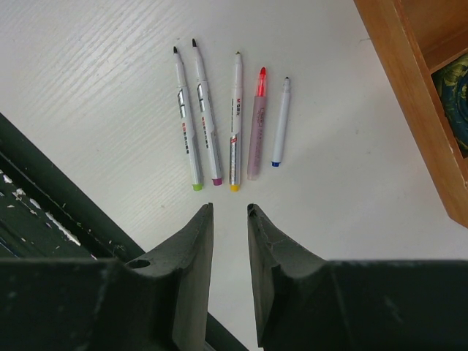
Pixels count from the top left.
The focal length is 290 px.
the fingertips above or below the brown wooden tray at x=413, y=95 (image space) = below
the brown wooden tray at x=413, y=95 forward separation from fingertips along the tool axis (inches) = 5.0
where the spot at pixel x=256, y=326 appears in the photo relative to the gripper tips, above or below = below
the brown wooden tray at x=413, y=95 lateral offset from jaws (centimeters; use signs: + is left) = -15.7
